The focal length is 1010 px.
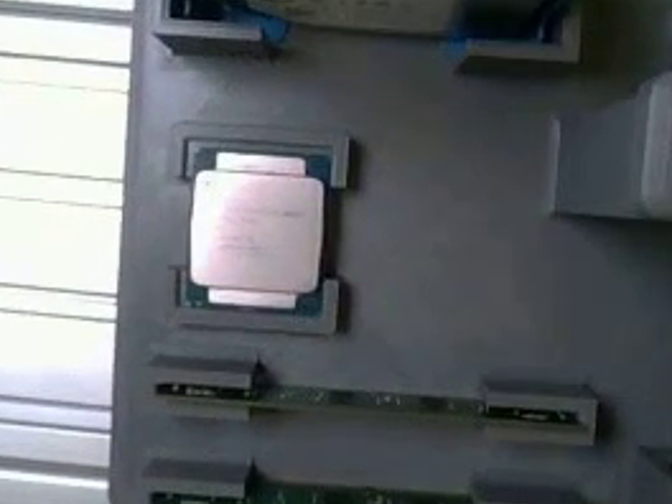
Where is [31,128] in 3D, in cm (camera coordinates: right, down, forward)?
(-10.5, -4.2, 34.6)

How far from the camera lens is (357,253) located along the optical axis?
0.337 m

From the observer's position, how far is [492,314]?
336mm

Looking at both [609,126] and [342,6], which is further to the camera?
[342,6]

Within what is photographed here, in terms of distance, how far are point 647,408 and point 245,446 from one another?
0.137 m

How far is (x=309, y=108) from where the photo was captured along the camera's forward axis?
1.098 feet

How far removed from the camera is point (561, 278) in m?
0.336

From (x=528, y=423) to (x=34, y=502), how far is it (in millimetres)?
176

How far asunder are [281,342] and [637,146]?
0.529 feet

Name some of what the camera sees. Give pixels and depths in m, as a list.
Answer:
- processor (258,232): 0.323 m
- grey parts tray (533,306): 0.336 m

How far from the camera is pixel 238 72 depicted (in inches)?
13.20

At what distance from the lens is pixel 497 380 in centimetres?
33.5

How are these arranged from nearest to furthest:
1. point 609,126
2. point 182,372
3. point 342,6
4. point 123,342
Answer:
point 609,126 → point 342,6 → point 182,372 → point 123,342

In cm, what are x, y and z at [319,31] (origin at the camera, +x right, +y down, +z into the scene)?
(-0.5, -7.2, 33.4)

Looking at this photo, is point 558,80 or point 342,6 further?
point 558,80

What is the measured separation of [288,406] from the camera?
1.036 ft

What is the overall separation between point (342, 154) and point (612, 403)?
4.86 inches

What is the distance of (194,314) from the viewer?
329 millimetres
